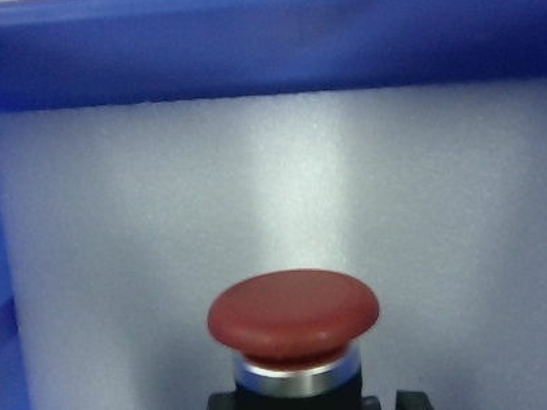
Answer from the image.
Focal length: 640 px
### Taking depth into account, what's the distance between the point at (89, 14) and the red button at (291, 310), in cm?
7.9

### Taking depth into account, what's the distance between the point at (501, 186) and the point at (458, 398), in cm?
6.7

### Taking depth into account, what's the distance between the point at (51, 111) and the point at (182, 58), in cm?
5.1

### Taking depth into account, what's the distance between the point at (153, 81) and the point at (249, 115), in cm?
2.9

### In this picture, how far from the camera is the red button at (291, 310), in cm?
14.7

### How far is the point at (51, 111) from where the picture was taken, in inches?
7.3

